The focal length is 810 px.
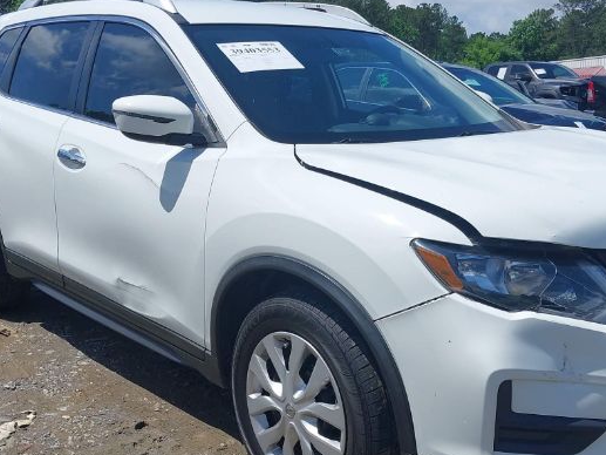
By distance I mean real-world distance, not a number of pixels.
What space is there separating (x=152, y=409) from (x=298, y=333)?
1449 millimetres

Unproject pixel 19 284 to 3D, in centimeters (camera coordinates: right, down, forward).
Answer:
(-172, 35, 500)

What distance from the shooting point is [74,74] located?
4157 millimetres

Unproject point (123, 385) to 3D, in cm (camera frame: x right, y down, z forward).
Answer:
(-92, 81, 418)

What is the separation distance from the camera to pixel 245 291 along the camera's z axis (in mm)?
3046

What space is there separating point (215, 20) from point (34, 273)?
1.73 metres

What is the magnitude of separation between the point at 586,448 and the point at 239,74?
199cm

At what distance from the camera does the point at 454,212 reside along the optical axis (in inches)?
94.9

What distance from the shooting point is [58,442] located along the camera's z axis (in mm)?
3597

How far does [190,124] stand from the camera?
3.15 metres

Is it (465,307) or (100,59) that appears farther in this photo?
(100,59)

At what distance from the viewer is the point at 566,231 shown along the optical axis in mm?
2349

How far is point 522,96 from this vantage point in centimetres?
969

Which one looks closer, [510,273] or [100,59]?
[510,273]

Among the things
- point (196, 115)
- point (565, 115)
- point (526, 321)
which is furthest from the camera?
point (565, 115)

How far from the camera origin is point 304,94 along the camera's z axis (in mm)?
3479

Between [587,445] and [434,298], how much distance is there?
61cm

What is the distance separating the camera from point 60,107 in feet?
13.7

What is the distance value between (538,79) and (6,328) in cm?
1737

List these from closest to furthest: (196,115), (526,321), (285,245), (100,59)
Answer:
(526,321)
(285,245)
(196,115)
(100,59)

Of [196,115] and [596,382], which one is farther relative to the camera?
[196,115]

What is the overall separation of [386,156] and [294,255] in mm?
502

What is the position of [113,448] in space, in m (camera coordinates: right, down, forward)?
(-0.82, 0.95, 3.53)
